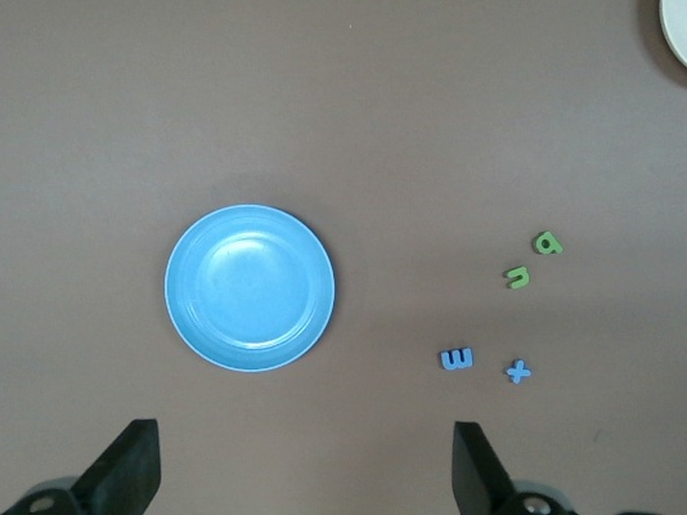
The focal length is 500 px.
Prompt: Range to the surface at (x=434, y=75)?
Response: Roughly 594 millimetres from the viewpoint.

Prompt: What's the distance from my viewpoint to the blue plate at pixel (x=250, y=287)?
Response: Close to 604 millimetres.

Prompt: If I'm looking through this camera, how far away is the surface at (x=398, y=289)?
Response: 616 millimetres.

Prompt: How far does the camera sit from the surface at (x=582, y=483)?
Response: Around 653 millimetres.

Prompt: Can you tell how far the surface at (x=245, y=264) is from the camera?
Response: 601 millimetres, roughly.

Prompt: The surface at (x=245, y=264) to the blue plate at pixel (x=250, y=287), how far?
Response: Estimated: 29 millimetres.

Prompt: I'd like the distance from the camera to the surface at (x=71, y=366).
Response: The depth is 609 millimetres.

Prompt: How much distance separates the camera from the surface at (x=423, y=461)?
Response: It's 641 millimetres away.

